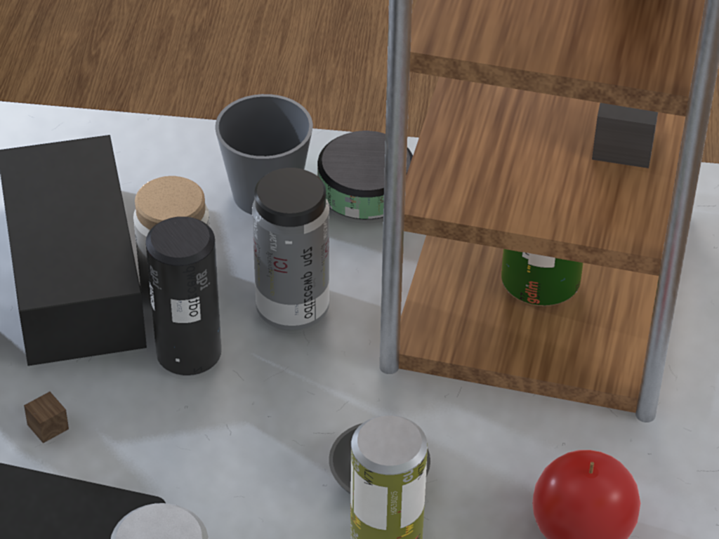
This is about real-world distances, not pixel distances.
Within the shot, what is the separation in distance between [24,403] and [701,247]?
58.8 cm

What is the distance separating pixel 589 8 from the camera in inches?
55.39

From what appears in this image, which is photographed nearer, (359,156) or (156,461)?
(156,461)

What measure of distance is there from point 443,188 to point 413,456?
0.23 metres

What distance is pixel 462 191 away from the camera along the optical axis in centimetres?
150.0

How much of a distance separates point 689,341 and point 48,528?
54.2 cm

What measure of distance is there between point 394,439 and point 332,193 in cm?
38.5

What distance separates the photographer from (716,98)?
299.6 cm

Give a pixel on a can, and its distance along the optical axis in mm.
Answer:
[184, 295], 1526 mm

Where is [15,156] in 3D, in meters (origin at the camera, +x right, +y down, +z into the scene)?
(-0.291, -0.095, 1.681)

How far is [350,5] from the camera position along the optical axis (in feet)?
10.32

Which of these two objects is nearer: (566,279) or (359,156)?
(566,279)

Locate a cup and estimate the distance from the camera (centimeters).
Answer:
(261, 137), 174.2 centimeters

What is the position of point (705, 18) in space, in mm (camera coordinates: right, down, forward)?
(224, -162, 1285)

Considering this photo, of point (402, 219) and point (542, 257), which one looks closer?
point (402, 219)

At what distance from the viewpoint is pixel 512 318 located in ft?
5.32

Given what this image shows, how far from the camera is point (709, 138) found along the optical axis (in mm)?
2932

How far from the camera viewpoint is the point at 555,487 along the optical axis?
1439 mm

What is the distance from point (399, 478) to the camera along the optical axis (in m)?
1.37
